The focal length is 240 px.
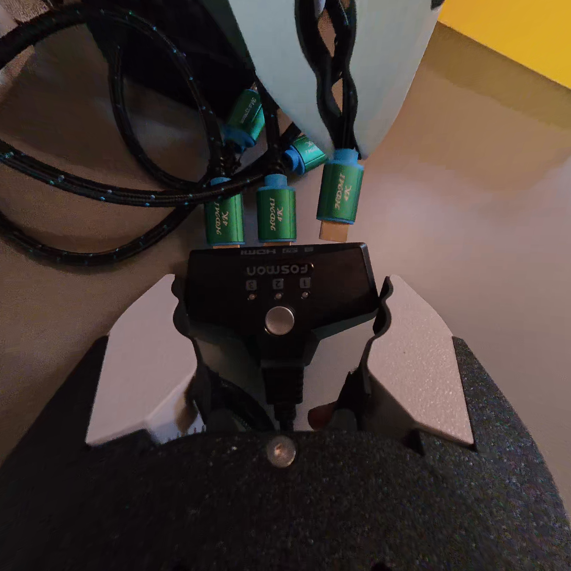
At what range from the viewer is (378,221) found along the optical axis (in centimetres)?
17.0

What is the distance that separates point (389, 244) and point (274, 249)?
0.095 metres

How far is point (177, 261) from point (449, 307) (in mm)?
190

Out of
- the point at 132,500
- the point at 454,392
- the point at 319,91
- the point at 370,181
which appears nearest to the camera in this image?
the point at 132,500

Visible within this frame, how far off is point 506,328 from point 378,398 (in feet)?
0.614

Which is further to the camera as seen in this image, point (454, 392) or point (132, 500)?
point (454, 392)

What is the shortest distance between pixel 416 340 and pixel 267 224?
0.083 metres

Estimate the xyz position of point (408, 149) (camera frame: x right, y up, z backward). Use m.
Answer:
(0.092, 0.102, -0.180)

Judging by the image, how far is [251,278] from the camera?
4.69 inches

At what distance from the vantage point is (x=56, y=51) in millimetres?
136

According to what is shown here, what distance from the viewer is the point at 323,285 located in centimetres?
11.9

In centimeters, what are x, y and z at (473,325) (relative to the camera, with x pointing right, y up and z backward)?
(14.1, -3.0, -18.0)

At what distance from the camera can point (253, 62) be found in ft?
0.306

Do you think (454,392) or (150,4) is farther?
(150,4)

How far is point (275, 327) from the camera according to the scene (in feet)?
0.383

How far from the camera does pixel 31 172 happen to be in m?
0.086

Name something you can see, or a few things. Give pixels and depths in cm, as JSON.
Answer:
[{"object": "black HDMI switch", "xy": [278, 278], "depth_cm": 11.9}, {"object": "yellow bin", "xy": [509, 37], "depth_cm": 19.0}]

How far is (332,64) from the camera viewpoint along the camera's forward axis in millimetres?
103
